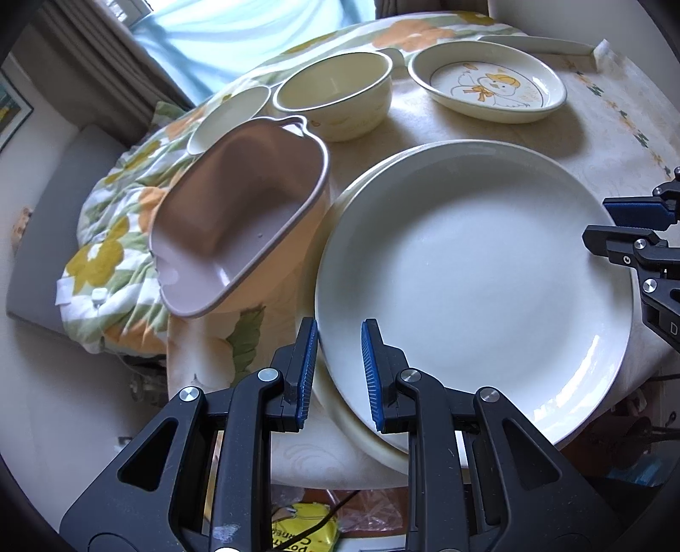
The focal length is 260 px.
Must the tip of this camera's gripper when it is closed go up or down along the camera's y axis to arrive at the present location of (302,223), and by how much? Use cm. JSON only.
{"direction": "up", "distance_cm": 5.6}

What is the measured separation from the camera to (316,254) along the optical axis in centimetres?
15.5

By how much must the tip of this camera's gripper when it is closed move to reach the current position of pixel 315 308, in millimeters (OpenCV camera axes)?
(-14, -9, 11)

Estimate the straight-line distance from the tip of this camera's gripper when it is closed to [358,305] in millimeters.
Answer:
22

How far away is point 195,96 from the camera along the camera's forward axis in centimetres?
111.2

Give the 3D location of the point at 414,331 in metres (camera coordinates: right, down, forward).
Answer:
(0.041, 0.039, 0.139)

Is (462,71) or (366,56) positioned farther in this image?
(462,71)

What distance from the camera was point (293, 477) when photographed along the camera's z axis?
13.2 cm

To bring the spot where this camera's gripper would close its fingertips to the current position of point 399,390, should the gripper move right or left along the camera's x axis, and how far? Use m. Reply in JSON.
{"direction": "right", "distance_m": 0.019}

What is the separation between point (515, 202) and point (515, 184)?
1.2 centimetres

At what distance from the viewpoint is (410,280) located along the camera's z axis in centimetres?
15.2

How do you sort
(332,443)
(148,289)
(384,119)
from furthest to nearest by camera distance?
(148,289) > (384,119) > (332,443)

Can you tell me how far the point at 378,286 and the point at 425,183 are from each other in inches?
2.93

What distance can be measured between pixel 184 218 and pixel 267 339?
0.143m

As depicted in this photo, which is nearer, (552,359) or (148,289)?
(552,359)

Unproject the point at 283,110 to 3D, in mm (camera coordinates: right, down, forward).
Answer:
(-50, -132, 197)

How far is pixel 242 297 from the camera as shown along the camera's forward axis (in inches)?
5.93

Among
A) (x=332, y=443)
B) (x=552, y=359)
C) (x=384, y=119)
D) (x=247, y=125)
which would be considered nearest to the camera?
(x=552, y=359)

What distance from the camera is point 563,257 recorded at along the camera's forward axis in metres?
0.120

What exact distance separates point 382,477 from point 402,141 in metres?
0.267

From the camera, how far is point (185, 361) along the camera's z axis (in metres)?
0.193

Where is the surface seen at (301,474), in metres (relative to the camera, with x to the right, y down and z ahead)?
(-0.027, 0.144, 0.131)

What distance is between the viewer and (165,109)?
1.004 meters

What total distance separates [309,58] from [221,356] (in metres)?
1.000

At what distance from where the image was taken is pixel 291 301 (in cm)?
18.9

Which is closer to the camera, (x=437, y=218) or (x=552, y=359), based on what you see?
(x=552, y=359)

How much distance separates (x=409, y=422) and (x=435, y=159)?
152mm
